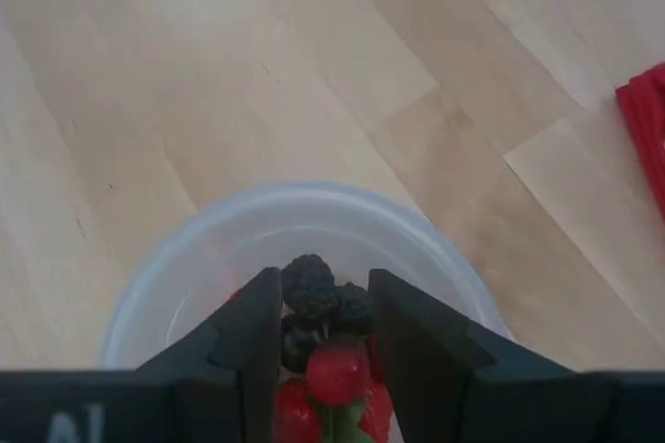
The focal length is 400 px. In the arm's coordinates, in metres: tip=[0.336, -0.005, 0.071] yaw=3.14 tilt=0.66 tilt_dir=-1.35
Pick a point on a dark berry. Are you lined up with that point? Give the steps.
Dark berry: at (306, 275)
Where the gripper would land if lowered vertically: (343, 306)
Gap right in the picture ≈ -0.014 m
Gap up in the picture ≈ 0.011 m
Picture right, in the arm's axes = (cos(yaw), sin(yaw)) = (cos(3.14), sin(3.14)) = (-1.000, 0.002)
Picture up, in the arm's axes = (-sin(yaw), cos(yaw)) = (-0.002, -1.000)
Move = gap right × picture right + gap up × picture up = -0.014 × (-1.000, 0.002) + 0.011 × (-0.002, -1.000) = (0.014, -0.011) m
Goal = tip + move = (0.336, -0.005) + (0.014, -0.011) = (0.350, -0.016) m
Distance to move = √(0.014² + (-0.011)²) = 0.018 m
Lined up (within 0.02 m)? 0.018 < 0.02, so yes
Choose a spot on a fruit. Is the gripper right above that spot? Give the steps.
Fruit: at (303, 334)
Where the gripper would land if lowered vertically: (343, 306)
Gap right in the picture ≈ -0.015 m
Gap up in the picture ≈ -0.011 m
Picture right, in the arm's axes = (cos(yaw), sin(yaw)) = (cos(3.14), sin(3.14)) = (-1.000, 0.002)
Picture up, in the arm's axes = (-sin(yaw), cos(yaw)) = (-0.002, -1.000)
Move = gap right × picture right + gap up × picture up = -0.015 × (-1.000, 0.002) + (-0.011) × (-0.002, -1.000) = (0.015, 0.011) m
Goal = tip + move = (0.336, -0.005) + (0.015, 0.011) = (0.351, 0.006) m
Distance to move = √(0.015² + 0.011²) = 0.019 m
Lined up (within 0.02 m)? 0.019 < 0.02, so yes
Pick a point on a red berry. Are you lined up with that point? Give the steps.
Red berry: at (336, 373)
Where the gripper would land if lowered vertically: (343, 306)
Gap right in the picture ≈ -0.002 m
Gap up in the picture ≈ -0.024 m
Picture right, in the arm's axes = (cos(yaw), sin(yaw)) = (cos(3.14), sin(3.14)) = (-1.000, 0.002)
Picture up, in the arm's axes = (-sin(yaw), cos(yaw)) = (-0.002, -1.000)
Move = gap right × picture right + gap up × picture up = -0.002 × (-1.000, 0.002) + (-0.024) × (-0.002, -1.000) = (0.002, 0.024) m
Goal = tip + move = (0.336, -0.005) + (0.002, 0.024) = (0.338, 0.019) m
Distance to move = √(0.002² + 0.024²) = 0.024 m
Lined up (within 0.02 m)? 0.024 ≥ 0.02, so no
